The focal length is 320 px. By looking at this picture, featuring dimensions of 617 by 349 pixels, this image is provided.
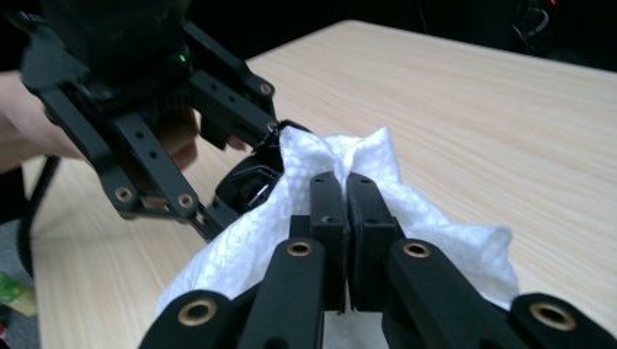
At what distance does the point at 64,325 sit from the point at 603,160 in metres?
0.45

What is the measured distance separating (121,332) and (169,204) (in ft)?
0.50

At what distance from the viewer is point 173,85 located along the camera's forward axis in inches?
5.68

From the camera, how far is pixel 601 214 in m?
0.23

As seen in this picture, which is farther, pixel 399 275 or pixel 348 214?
pixel 348 214

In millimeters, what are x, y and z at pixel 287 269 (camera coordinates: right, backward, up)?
(-4, -62, -19)

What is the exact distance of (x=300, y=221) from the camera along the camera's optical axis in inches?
3.43

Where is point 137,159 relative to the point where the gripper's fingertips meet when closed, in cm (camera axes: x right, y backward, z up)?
(-7.8, -1.6, 1.3)

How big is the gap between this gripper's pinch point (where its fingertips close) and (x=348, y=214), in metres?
0.02

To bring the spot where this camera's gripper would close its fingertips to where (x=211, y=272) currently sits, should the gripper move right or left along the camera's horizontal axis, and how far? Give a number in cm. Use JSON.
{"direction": "left", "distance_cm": 3.7}

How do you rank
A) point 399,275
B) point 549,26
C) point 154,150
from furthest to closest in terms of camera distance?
point 549,26 > point 154,150 > point 399,275

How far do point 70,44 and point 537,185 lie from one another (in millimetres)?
318

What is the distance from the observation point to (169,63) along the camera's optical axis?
0.14 m

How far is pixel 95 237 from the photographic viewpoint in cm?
28.9

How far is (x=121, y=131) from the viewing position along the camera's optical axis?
12.8cm

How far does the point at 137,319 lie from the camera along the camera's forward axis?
22.3 cm

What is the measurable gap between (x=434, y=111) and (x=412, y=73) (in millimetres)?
101

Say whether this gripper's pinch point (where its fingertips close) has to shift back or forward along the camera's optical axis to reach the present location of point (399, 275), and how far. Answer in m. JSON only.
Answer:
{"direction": "back", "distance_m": 0.050}

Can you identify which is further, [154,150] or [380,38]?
[380,38]

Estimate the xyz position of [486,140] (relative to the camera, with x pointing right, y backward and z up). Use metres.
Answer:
(0.176, -0.311, 0.034)

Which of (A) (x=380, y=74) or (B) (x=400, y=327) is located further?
(A) (x=380, y=74)

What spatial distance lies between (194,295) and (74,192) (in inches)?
14.65

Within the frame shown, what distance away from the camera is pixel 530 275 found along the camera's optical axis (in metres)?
0.21

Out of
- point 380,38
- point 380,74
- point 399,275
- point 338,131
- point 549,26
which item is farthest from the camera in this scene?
point 549,26

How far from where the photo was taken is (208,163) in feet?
1.15

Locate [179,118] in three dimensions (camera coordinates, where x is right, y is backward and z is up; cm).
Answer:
(-6.9, -17.0, 3.0)

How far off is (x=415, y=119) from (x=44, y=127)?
0.32m
